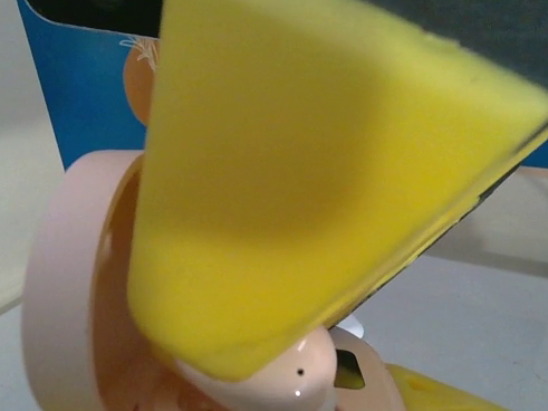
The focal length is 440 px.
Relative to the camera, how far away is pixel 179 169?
0.039 metres

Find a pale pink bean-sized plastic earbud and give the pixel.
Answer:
[286,392]

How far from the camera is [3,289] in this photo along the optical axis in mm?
591

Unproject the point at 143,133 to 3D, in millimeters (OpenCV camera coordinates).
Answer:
(-232, -127, 784)

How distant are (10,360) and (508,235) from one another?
2.260 feet

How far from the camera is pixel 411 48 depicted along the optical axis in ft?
0.106

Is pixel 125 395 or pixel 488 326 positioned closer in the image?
pixel 125 395

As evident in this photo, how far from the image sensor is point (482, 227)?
67.2 centimetres

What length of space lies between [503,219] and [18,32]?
28.35 inches

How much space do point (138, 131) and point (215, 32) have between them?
78.4cm

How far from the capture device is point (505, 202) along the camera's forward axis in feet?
2.114

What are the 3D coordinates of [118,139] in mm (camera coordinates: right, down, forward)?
(-260, -110, 737)

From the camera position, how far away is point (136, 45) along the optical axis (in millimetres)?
745

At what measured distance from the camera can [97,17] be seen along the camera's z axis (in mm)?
111

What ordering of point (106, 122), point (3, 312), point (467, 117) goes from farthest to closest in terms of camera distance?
point (106, 122)
point (3, 312)
point (467, 117)

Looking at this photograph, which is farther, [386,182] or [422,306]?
[422,306]

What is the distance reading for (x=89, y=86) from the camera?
26.52 inches

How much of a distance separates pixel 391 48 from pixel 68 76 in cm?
70.2
